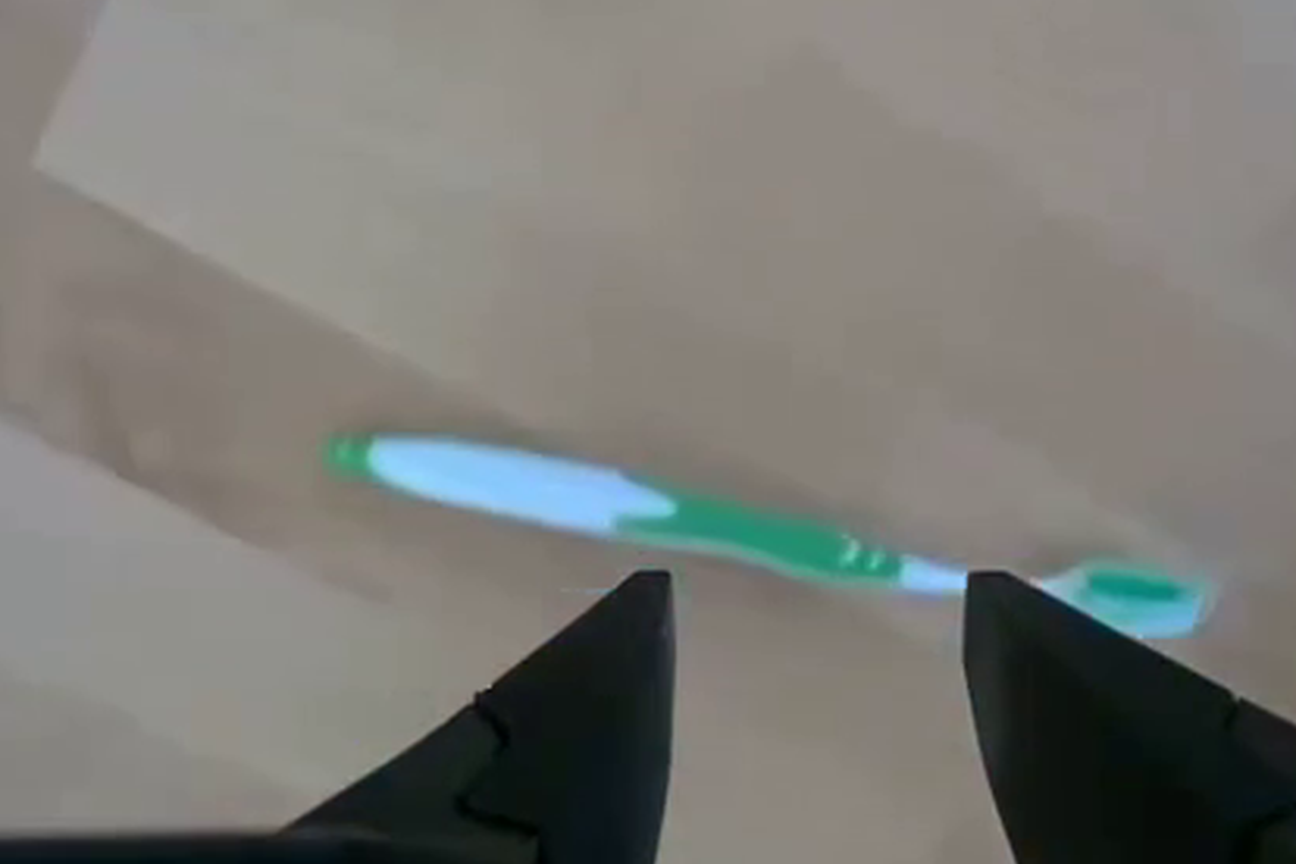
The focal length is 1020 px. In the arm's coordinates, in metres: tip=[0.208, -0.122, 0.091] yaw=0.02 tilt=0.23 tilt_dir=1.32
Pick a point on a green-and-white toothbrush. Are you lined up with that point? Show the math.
Green-and-white toothbrush: pixel (746, 527)
Going straight down, the gripper lands at: (757, 460)
Error right in the picture ≈ -0.002 m
Error up in the picture ≈ -0.014 m
Picture right, in the arm's axes = (cos(yaw), sin(yaw)) = (cos(0.02), sin(0.02)) = (1.000, 0.020)
Picture up, in the arm's axes = (-sin(yaw), cos(yaw)) = (-0.020, 1.000)
Move = error right × picture right + error up × picture up = -0.002 × (1.000, 0.020) + (-0.014) × (-0.020, 1.000) = (-0.002, -0.014) m
Goal = tip + move = (0.208, -0.122) + (-0.002, -0.014) = (0.206, -0.136) m
Length of the move = √((-0.002)² + (-0.014)²) = 0.014 m
Lined up (within 0.02 m)? 0.014 < 0.02, so yes
